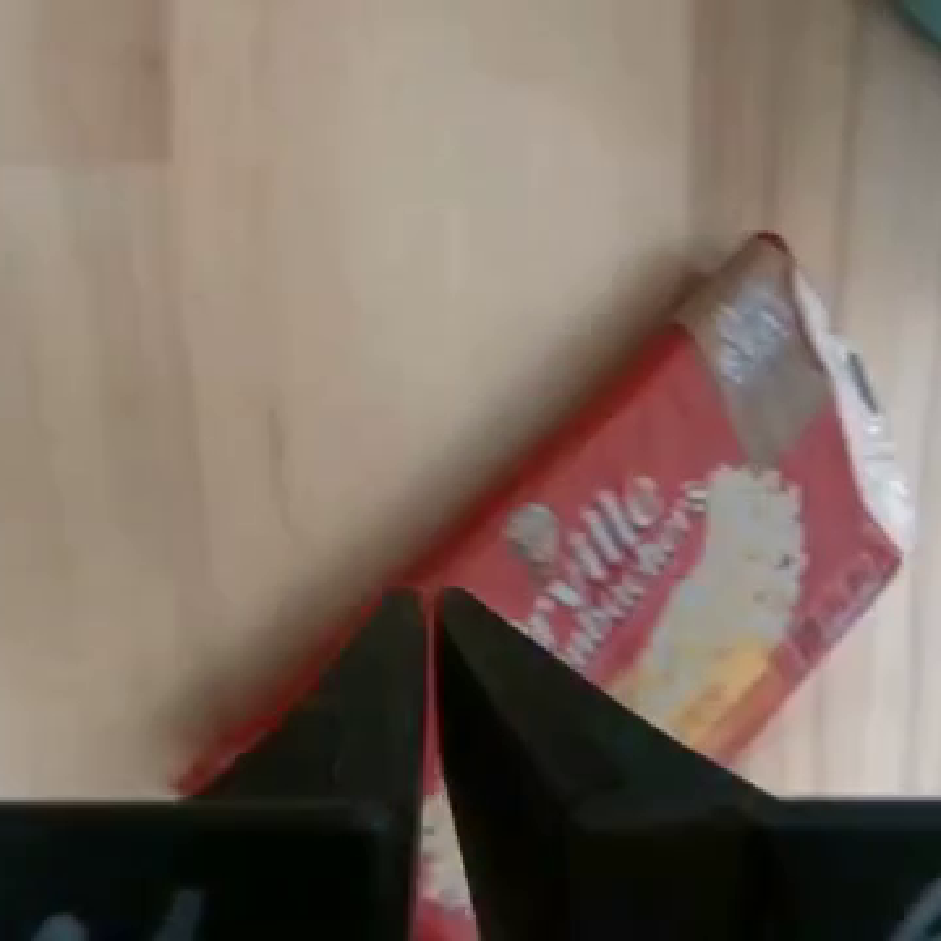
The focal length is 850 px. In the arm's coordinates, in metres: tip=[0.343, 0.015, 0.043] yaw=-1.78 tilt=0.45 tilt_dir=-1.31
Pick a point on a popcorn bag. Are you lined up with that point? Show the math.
Popcorn bag: pixel (683, 547)
Spot straight below the gripper: (288, 521)
Error right in the image ≈ 0.081 m
Error up in the image ≈ -0.008 m
Image right, in the arm's axes = (cos(yaw), sin(yaw)) = (cos(-1.78), sin(-1.78)) = (-0.208, -0.978)
Image up, in the arm's axes = (-sin(yaw), cos(yaw)) = (0.978, -0.208)
Move = error right · image right + error up · image up = 0.081 · (-0.208, -0.978) + (-0.008) · (0.978, -0.208) = (-0.025, -0.078) m
Goal = tip + move = (0.343, 0.015) + (-0.025, -0.078) = (0.318, -0.063) m
Length of the move = √((-0.025)² + (-0.078)²) = 0.082 m
Lined up (within 0.02 m)? 0.082 ≥ 0.02, so no
